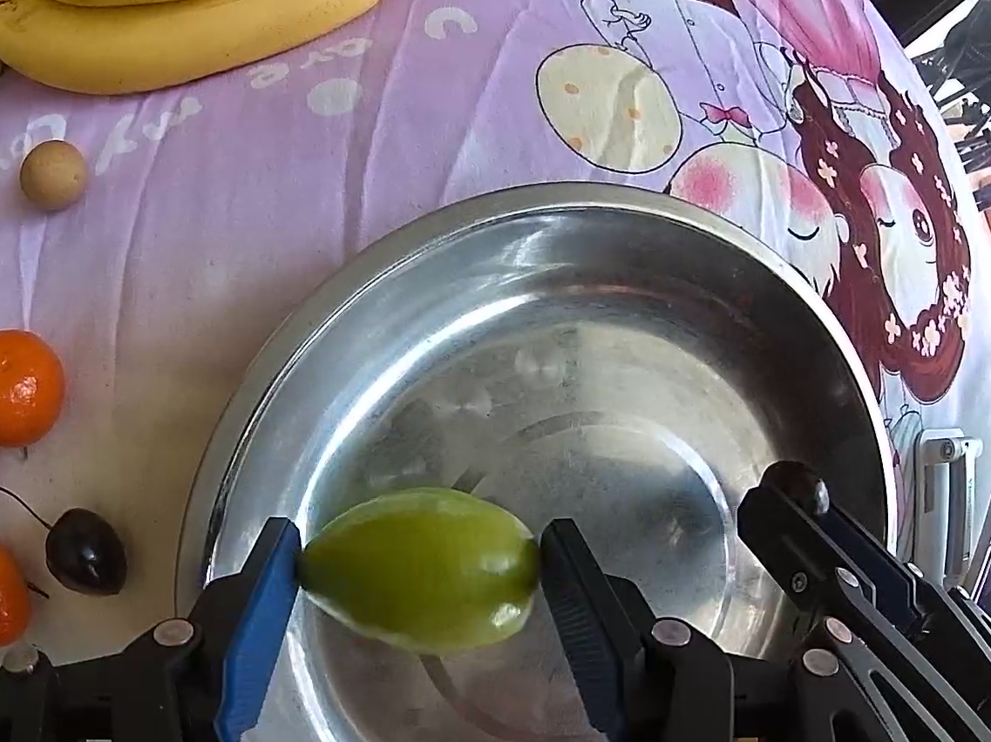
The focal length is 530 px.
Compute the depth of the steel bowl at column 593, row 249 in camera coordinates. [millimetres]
144 millimetres
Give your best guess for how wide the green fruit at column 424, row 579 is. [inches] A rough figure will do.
2 inches
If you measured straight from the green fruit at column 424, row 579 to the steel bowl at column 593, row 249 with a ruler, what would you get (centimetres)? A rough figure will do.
10 centimetres
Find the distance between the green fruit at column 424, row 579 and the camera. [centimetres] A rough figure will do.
10 centimetres
